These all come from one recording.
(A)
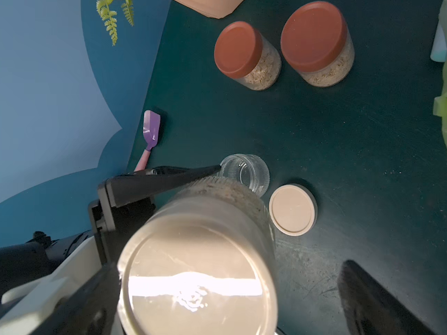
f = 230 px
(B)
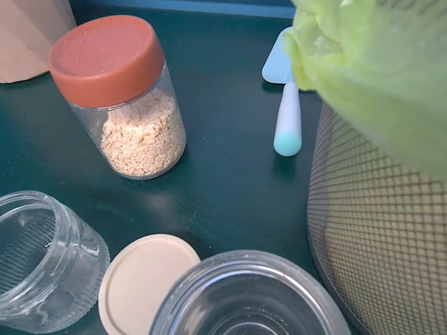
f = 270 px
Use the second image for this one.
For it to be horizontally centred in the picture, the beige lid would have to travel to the right.
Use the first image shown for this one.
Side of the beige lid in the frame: right.
